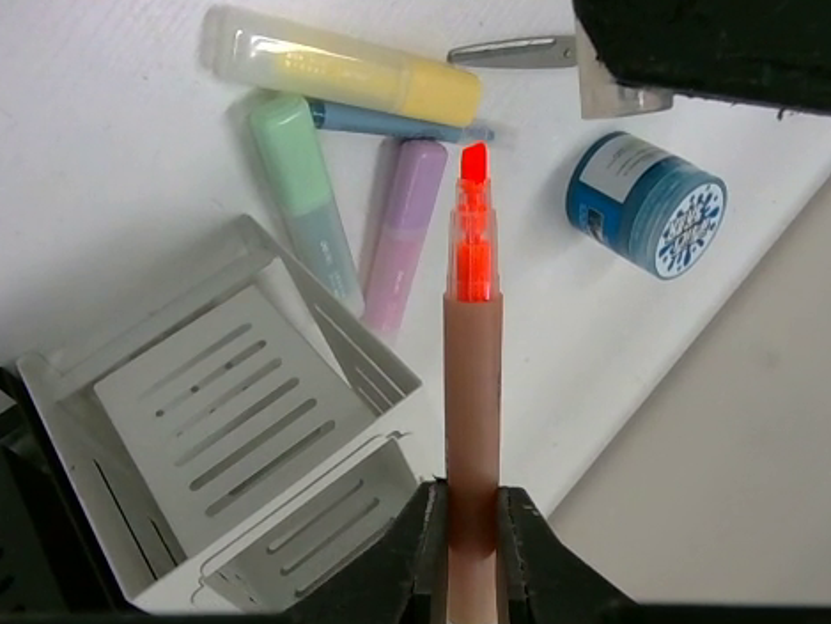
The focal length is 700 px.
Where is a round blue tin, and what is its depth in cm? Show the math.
Location: (640, 199)
Endpoints: (577, 168), (711, 239)
Span in pixels = √((711 − 577)² + (239 − 168)²) = 152 px
True span ≈ 9.1 cm
Depth = focal length × true span ÷ span in pixels = 700 × 9.1 ÷ 152 = 41.9 cm
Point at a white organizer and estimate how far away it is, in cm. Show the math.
Location: (234, 429)
Endpoints: (90, 522), (378, 341)
Span in pixels = √((378 − 90)² + (522 − 341)²) = 340 px
True span ≈ 10.8 cm
Depth = focal length × true span ÷ span in pixels = 700 × 10.8 ÷ 340 = 22.2 cm
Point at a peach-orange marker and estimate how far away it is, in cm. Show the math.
Location: (473, 305)
Endpoints: (445, 386), (500, 386)
Span in pixels = 500 − 445 = 55 px
True span ≈ 1.0 cm
Depth = focal length × true span ÷ span in pixels = 700 × 1.0 ÷ 55 = 12.7 cm
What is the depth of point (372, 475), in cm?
30.3
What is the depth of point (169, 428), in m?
0.25
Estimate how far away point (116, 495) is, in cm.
24.6
